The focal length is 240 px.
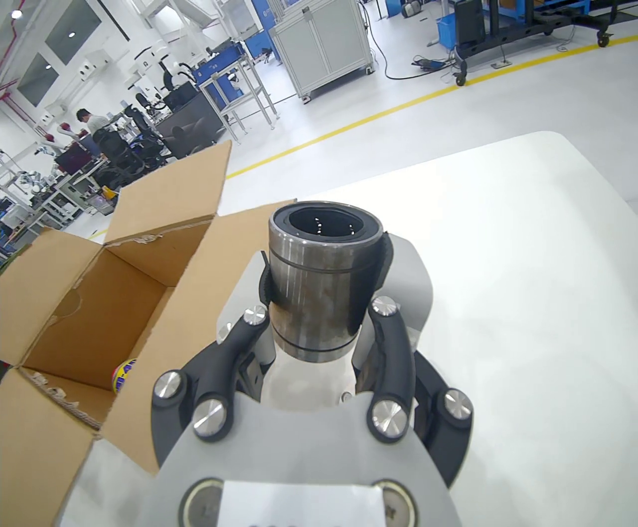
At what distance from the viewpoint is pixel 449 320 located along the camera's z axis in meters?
0.264

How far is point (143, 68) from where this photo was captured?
3557 mm

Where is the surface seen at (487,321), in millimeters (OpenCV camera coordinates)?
(192, 72, 246)

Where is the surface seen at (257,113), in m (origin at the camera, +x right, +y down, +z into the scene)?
(-0.891, -2.409, 3.997)

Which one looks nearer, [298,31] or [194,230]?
[194,230]

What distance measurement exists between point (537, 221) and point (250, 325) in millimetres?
368

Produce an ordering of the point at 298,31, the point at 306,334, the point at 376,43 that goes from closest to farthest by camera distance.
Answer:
the point at 306,334 → the point at 298,31 → the point at 376,43

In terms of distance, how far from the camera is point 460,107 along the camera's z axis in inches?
60.09

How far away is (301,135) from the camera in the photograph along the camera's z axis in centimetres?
247.5

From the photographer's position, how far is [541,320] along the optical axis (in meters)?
0.224

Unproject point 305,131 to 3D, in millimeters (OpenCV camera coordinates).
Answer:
(-50, -1322, 2525)

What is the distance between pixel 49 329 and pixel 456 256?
0.610 metres

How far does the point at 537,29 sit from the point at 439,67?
738 mm

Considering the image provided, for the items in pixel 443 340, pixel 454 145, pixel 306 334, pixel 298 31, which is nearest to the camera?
pixel 306 334

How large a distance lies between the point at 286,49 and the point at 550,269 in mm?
3422

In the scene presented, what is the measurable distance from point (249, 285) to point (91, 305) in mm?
464

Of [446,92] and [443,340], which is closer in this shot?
[443,340]

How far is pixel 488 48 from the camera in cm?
164.1

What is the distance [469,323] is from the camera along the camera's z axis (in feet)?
0.834

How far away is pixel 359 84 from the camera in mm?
2671

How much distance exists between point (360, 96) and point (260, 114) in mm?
2028

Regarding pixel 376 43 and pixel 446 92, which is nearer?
pixel 446 92

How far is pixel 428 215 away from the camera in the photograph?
358 mm
